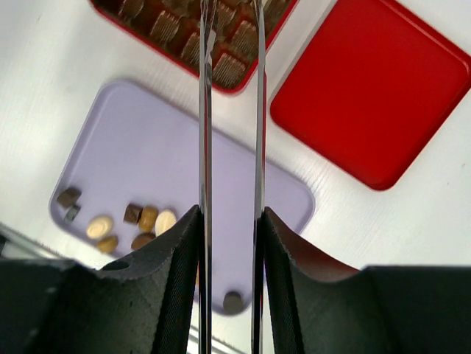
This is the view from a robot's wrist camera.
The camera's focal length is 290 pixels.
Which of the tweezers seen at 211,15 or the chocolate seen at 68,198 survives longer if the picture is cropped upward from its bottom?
the tweezers
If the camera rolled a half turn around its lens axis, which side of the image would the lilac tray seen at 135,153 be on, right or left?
right
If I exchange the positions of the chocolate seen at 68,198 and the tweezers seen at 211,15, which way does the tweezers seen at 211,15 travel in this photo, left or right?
left
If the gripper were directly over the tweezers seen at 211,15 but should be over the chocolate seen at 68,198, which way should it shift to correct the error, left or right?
left
